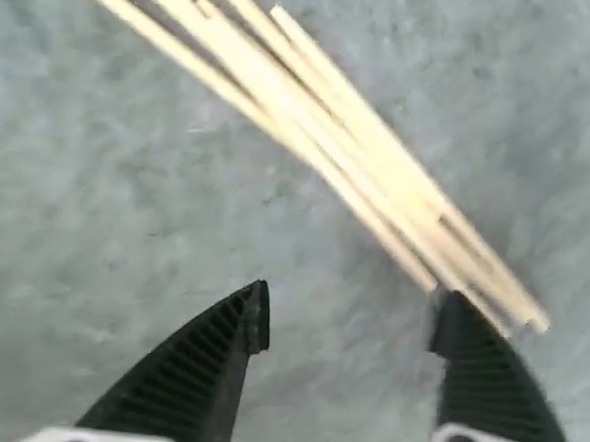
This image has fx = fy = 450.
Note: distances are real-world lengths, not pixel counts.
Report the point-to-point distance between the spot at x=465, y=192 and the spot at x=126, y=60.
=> Looks like 146 millimeters.
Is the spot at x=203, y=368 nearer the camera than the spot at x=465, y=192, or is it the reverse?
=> The spot at x=203, y=368, it seems.
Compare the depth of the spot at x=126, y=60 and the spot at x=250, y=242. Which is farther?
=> It would be the spot at x=250, y=242.
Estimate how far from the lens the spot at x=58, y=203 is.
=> 178 millimeters from the camera.
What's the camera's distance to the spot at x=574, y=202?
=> It's roughly 208 millimeters from the lens.
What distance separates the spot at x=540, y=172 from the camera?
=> Close to 199 millimeters.
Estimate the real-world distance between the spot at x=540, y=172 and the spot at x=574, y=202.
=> My estimate is 25 millimeters.
